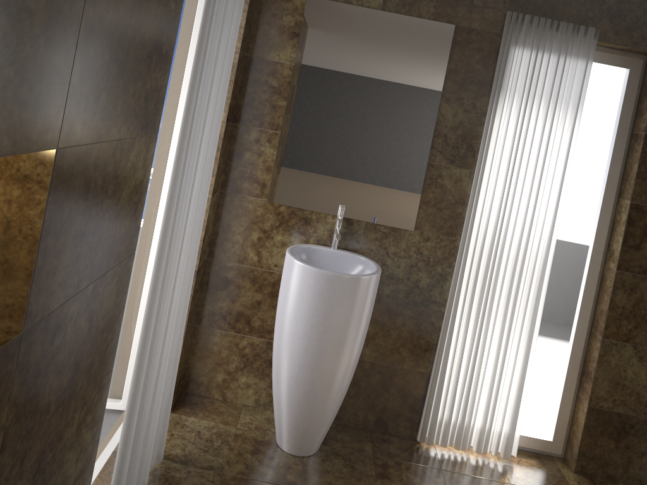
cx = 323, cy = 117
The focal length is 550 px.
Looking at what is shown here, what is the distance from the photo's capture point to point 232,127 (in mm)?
2808

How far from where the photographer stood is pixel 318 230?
2817 millimetres

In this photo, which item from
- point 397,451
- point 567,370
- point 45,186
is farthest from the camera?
point 567,370

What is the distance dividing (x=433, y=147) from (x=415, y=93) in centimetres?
29

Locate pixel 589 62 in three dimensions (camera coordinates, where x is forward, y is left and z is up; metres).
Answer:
(2.77, -1.35, 0.27)

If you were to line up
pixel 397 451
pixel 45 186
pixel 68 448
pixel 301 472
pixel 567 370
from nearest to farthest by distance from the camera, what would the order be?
pixel 45 186 < pixel 68 448 < pixel 301 472 < pixel 397 451 < pixel 567 370

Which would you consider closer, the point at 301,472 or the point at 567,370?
the point at 301,472

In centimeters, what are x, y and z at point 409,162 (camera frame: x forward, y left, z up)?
(279, -44, -23)

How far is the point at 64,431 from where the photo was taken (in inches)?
52.9

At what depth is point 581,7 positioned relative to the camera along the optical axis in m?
2.77

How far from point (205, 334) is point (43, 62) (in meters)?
2.28

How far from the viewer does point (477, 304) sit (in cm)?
276

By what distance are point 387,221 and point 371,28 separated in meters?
0.99

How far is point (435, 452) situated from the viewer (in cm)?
275

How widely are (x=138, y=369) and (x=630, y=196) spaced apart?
243 centimetres

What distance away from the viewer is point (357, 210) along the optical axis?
9.20 ft

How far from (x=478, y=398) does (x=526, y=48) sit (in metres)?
1.80

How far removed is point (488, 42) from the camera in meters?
2.78

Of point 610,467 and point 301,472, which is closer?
point 301,472

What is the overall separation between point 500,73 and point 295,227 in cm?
131

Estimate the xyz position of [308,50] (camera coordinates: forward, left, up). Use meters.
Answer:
(2.80, 0.08, 0.34)

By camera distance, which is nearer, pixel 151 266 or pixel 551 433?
pixel 151 266

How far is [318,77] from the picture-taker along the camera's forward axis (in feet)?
9.18
